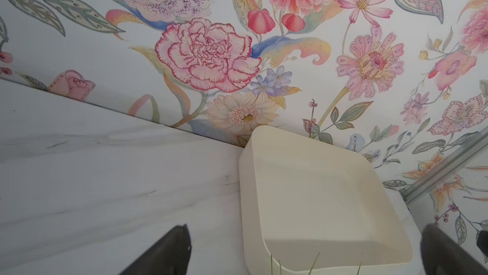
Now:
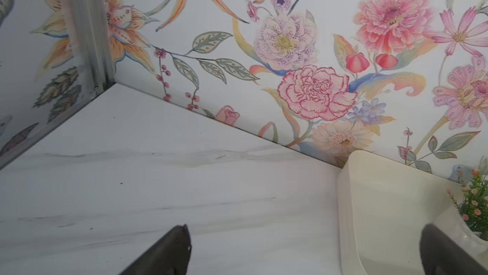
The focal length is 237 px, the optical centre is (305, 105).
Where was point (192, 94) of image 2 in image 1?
out of view
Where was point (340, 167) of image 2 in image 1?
[242, 146]
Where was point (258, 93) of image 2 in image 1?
[124, 54]
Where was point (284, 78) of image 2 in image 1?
[164, 33]
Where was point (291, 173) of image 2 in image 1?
[179, 158]
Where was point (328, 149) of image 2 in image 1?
[228, 126]
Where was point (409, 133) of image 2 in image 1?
[314, 104]
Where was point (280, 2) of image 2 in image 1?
out of view
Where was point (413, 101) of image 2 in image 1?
[319, 70]
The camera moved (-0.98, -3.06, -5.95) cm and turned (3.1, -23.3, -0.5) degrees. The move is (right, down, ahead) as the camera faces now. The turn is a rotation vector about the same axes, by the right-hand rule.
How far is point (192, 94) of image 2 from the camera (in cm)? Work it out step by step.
Same point in image 1: out of view, so can't triangulate
Depth ≈ 53.0 cm
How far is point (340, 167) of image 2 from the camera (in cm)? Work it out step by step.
Same point in image 1: (242, 146)
Lens distortion: small
Corrected for the turn = (242, 146) rotated by (-3.1, 23.3, 0.5) degrees = (340, 158)
Parallax in y = 158 - 167 = -9 px, too small to triangulate
Depth ≈ 60.5 cm
